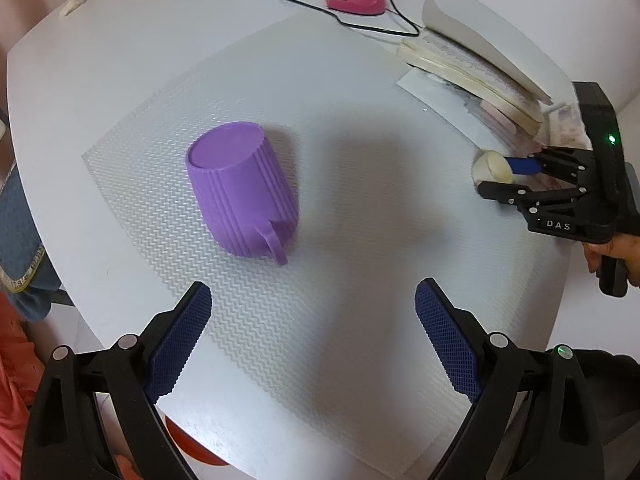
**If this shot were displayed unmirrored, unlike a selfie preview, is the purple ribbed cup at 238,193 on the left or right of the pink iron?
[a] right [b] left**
b

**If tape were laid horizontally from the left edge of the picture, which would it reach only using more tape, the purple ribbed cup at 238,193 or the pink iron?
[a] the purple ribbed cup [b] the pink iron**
b

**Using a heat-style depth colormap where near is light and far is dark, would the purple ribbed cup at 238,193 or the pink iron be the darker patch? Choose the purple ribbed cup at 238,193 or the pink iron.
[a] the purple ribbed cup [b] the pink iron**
b

